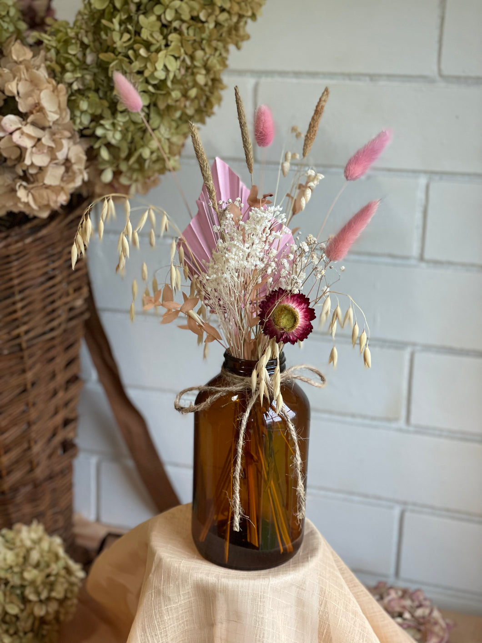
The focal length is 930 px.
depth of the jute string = 62 cm
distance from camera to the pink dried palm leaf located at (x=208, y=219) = 63 cm
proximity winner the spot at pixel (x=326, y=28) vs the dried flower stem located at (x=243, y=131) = The dried flower stem located at (x=243, y=131)
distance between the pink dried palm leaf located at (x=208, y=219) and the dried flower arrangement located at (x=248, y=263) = 6 cm
